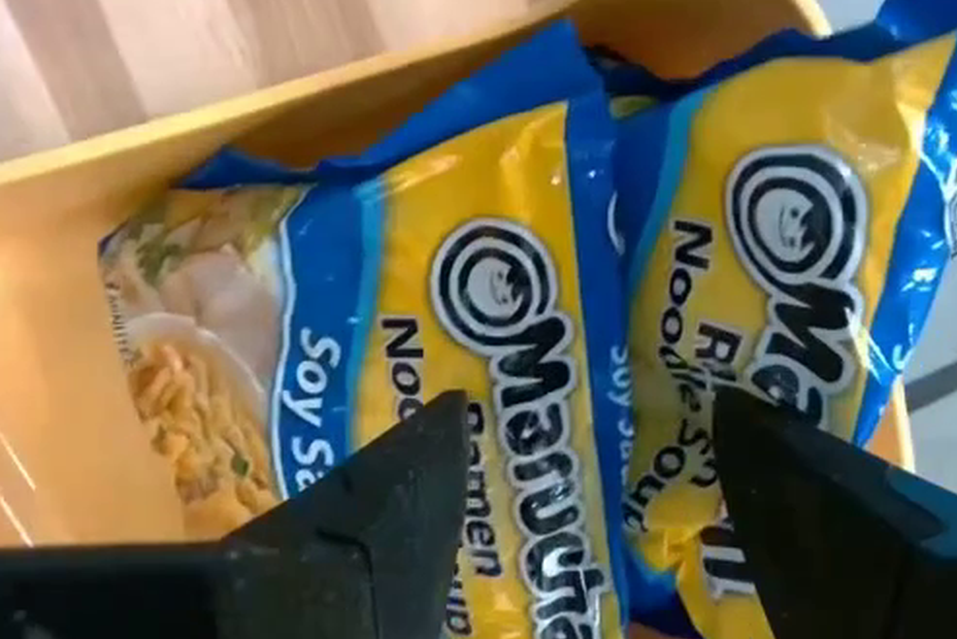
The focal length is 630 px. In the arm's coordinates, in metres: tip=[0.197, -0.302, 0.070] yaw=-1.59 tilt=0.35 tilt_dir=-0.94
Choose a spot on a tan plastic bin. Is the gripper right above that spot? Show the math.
Tan plastic bin: at (28, 404)
Spot straight below the gripper: (607, 416)
Error right in the image ~ -0.121 m
Error up in the image ~ -0.011 m
Image right, in the arm's axes = (cos(yaw), sin(yaw)) = (cos(-1.59), sin(-1.59)) = (-0.019, -1.000)
Image up, in the arm's axes = (-sin(yaw), cos(yaw)) = (1.000, -0.019)
Move = error right * image right + error up * image up = -0.121 * (-0.019, -1.000) + (-0.011) * (1.000, -0.019) = (-0.009, 0.121) m
New position = tip + move = (0.197, -0.302) + (-0.009, 0.121) = (0.188, -0.181) m
Length of the move = sqrt((-0.009)**2 + 0.121**2) = 0.121 m
Lined up (within 0.02 m)? 0.121 >= 0.02, so no
